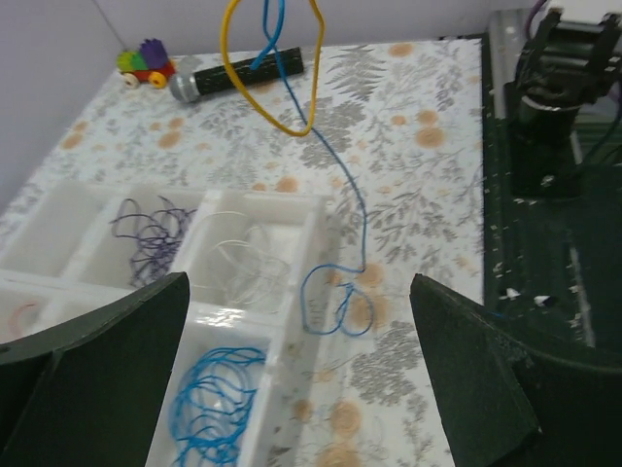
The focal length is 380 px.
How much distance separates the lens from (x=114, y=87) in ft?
2.47

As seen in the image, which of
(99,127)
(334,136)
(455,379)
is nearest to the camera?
(455,379)

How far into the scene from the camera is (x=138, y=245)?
0.46 m

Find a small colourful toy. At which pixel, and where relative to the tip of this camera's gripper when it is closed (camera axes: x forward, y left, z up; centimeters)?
(143,63), offset (54.6, 29.3, 33.7)

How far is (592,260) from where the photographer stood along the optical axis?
0.38 m

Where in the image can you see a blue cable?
(363,210)

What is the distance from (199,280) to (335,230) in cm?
17.0

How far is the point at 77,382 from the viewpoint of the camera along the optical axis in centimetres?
7.7

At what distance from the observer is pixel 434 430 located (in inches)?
12.66

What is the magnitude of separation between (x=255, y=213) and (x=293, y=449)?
0.26 m

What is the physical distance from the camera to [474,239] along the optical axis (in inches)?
16.27

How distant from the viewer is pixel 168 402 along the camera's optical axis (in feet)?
1.16

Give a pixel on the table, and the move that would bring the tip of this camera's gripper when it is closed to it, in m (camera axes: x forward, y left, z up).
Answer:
(335, 305), offset (0.254, -0.036, -0.054)

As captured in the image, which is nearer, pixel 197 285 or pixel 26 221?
pixel 197 285

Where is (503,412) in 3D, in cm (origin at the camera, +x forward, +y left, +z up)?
(8.1, -4.3, -3.8)

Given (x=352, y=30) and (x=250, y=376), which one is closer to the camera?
(x=250, y=376)

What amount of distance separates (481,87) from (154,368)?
1.918ft

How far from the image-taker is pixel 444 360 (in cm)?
11.4

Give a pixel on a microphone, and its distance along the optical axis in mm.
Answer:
[211,80], 635 mm

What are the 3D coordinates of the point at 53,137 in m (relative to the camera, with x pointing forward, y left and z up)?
(0.694, 0.459, 0.183)

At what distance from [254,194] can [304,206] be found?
6.5 centimetres
